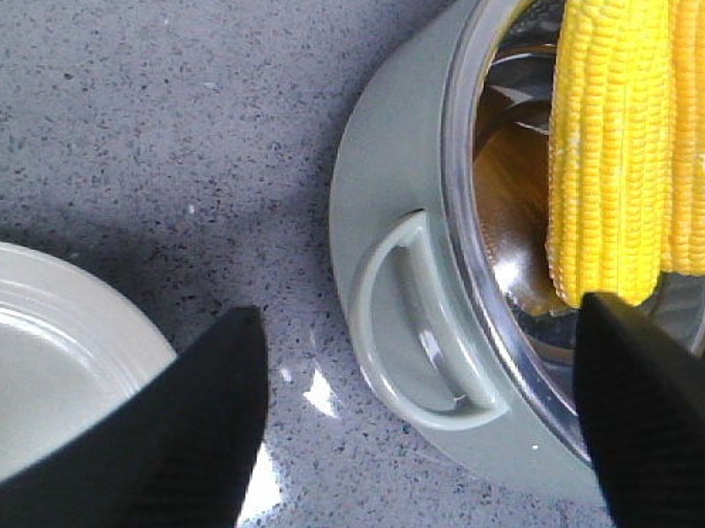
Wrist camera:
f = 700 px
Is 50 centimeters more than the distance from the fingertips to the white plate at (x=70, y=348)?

Yes.

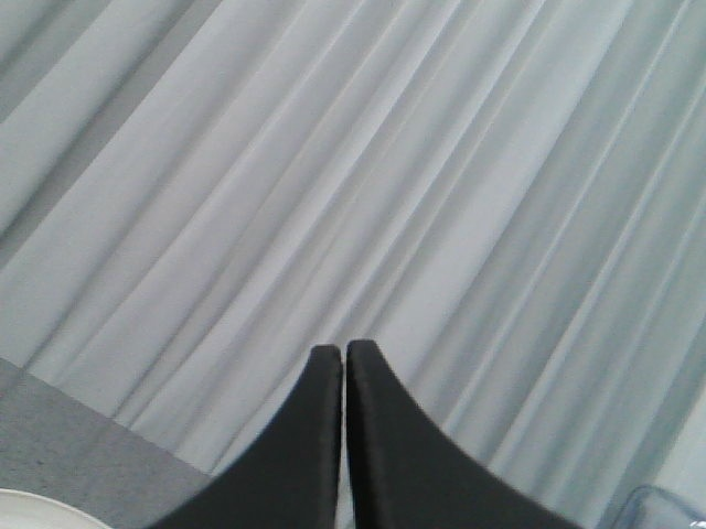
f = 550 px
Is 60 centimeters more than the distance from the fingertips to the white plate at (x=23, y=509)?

Yes.

